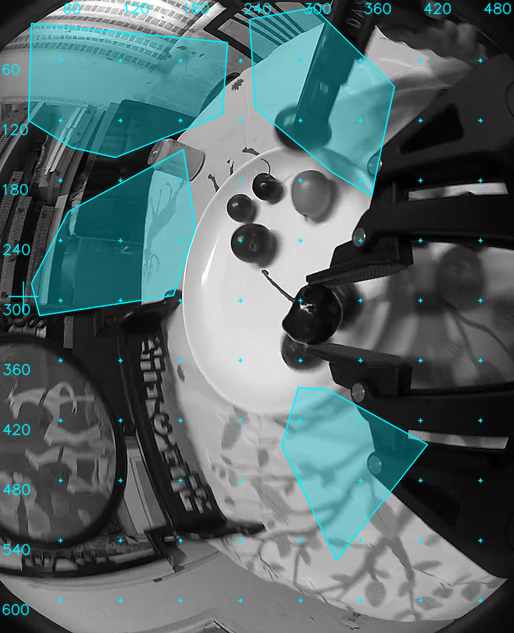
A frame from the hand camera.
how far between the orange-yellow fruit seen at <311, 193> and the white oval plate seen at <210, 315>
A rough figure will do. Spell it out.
eighteen centimetres
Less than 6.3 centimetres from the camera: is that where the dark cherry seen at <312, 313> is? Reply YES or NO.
NO
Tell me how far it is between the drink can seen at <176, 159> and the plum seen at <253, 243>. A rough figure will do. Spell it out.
twenty-seven centimetres
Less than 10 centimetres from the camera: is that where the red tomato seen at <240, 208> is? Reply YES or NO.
NO
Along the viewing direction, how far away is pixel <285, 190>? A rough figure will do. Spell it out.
twenty-three centimetres
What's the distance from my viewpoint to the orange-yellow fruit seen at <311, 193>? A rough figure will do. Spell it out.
seventeen centimetres
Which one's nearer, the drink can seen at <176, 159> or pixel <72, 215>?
the drink can seen at <176, 159>
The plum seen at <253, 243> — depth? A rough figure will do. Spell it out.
twenty-two centimetres
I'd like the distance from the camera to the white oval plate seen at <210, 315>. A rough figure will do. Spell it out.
twenty-nine centimetres
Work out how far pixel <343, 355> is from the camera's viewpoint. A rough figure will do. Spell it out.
nine centimetres
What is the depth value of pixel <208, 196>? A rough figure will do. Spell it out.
thirty-four centimetres
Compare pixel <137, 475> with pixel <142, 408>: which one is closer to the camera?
pixel <142, 408>
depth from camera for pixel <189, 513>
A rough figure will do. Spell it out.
twenty-six centimetres
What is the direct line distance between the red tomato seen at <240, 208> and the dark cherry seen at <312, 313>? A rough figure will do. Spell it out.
eighteen centimetres
